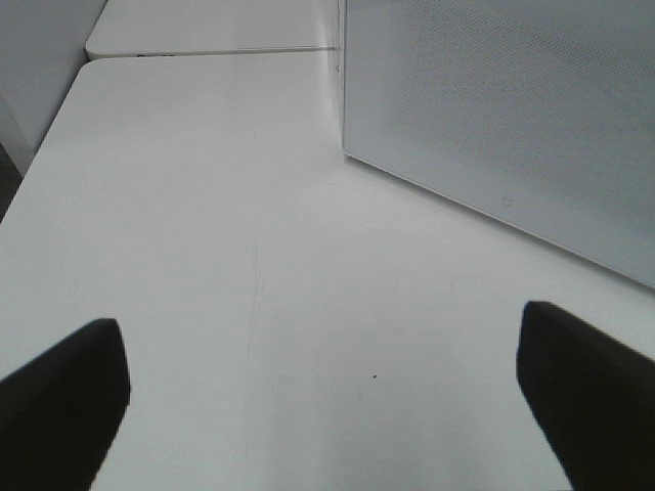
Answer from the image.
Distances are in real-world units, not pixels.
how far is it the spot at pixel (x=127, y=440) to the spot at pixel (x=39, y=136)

38.7 centimeters

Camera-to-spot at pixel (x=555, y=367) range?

Somewhere near 10.5 centimeters.

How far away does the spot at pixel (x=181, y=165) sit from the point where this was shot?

Somewhere near 54.3 centimeters.

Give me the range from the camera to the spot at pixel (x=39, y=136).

58.1 centimeters or so.

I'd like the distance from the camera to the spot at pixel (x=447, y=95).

The camera is 38.5 centimeters from the spot at pixel (x=447, y=95).

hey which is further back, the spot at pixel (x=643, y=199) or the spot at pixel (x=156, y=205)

My answer is the spot at pixel (x=156, y=205).

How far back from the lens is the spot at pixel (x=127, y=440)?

Looks like 35.1 centimeters.

